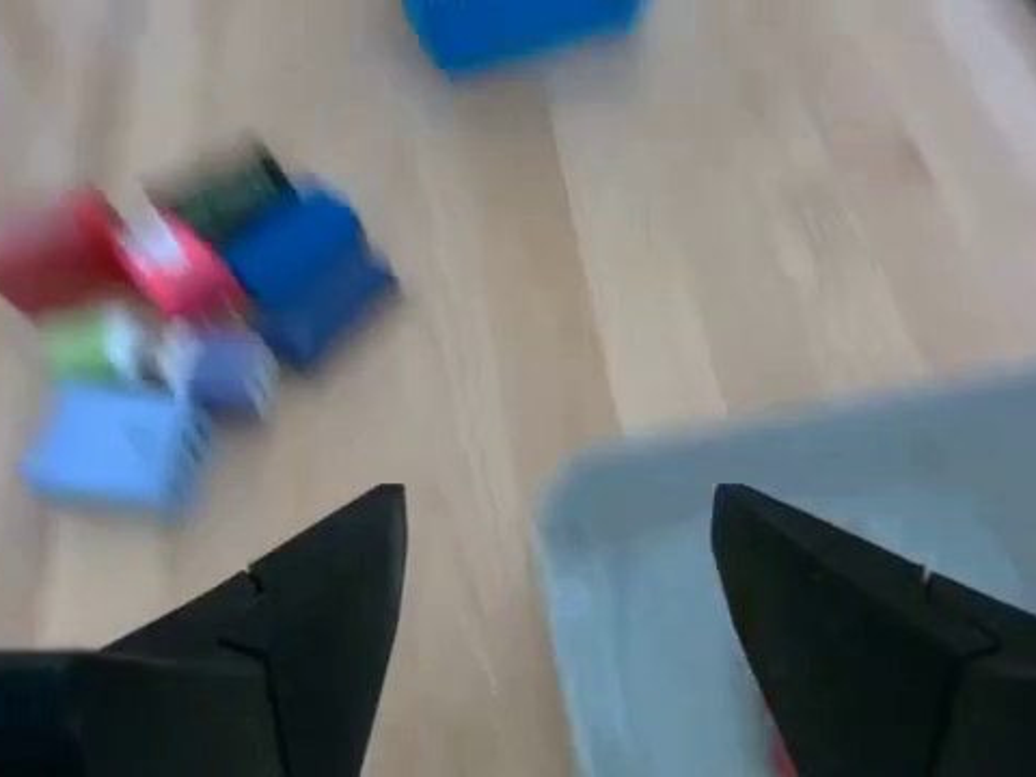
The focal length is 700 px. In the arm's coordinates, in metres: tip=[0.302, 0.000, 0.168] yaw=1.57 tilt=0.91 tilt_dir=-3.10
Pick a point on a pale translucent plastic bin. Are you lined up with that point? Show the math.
Pale translucent plastic bin: at (970, 473)
Going straight down, the gripper lands at: (545, 687)
Error right in the image ≈ 0.170 m
Error up in the image ≈ 0.074 m
Image right, in the arm's axes = (cos(yaw), sin(yaw)) = (cos(1.57), sin(1.57)) = (0.001, 1.000)
Image up, in the arm's axes = (-sin(yaw), cos(yaw)) = (-1.000, 0.001)
Move = error right * image right + error up * image up = 0.170 * (0.001, 1.000) + 0.074 * (-1.000, 0.001) = (-0.074, 0.170) m
Goal = tip + move = (0.302, 0.000) + (-0.074, 0.170) = (0.228, 0.170) m
Distance to move = sqrt((-0.074)^2 + 0.170^2) = 0.185 m
Lined up (within 0.02 m)? 0.185 >= 0.02, so no
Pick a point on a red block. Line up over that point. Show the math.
Red block: at (44, 257)
Going straight down, the gripper lands at: (545, 687)
Error right in the image ≈ -0.207 m
Error up in the image ≈ 0.161 m
Image right, in the arm's axes = (cos(yaw), sin(yaw)) = (cos(1.57), sin(1.57)) = (0.001, 1.000)
Image up, in the arm's axes = (-sin(yaw), cos(yaw)) = (-1.000, 0.001)
Move = error right * image right + error up * image up = -0.207 * (0.001, 1.000) + 0.161 * (-1.000, 0.001) = (-0.161, -0.207) m
Goal = tip + move = (0.302, 0.000) + (-0.161, -0.207) = (0.141, -0.207) m
Distance to move = sqrt((-0.161)^2 + (-0.207)^2) = 0.262 m
Lined up to begin with (within 0.02 m)? 0.262 >= 0.02, so no
